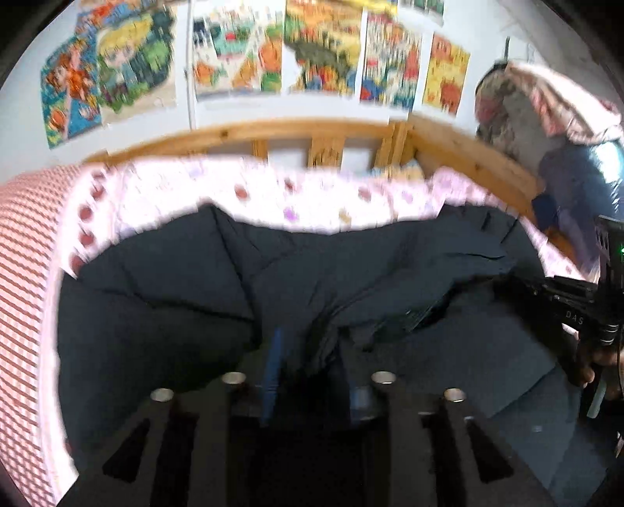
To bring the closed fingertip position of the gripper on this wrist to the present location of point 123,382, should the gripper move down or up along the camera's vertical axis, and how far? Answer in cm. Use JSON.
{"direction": "down", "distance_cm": 1.9}

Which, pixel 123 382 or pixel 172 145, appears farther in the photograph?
pixel 172 145

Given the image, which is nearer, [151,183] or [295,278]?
[295,278]

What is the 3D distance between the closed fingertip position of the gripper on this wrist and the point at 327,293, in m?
0.026

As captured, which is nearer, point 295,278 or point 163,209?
point 295,278

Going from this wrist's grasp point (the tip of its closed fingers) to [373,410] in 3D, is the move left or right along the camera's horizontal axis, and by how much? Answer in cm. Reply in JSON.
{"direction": "right", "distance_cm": 2.1}

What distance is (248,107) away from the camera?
1.884ft

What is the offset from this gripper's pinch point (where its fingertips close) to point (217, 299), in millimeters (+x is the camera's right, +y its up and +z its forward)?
(-54, 17, 3)

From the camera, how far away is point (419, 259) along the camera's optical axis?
0.158 meters

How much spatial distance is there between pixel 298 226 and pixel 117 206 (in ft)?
0.592

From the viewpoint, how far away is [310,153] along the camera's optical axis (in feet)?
2.297

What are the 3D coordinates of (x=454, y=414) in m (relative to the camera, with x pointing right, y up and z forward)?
(0.046, -0.045, 0.055)

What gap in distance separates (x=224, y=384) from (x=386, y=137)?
89.2 cm

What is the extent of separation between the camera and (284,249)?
16.5cm

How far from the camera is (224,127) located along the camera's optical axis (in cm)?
55.7

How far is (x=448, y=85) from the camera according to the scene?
0.663 m

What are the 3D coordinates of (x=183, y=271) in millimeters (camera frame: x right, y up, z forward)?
(-76, -1, 132)

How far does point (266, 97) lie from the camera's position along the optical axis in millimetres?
569

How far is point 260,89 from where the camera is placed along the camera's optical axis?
0.545 metres

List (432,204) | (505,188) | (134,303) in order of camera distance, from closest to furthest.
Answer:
1. (134,303)
2. (432,204)
3. (505,188)

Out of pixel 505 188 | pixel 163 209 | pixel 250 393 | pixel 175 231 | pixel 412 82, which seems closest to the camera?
pixel 250 393

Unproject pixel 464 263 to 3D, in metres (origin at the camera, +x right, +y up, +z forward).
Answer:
(0.120, 0.005, 0.156)

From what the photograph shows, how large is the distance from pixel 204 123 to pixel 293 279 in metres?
0.668

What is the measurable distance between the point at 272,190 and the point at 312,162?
542mm

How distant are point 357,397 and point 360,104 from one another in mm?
871

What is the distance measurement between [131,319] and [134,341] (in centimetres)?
1.3

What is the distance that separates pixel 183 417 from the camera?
2.30 inches
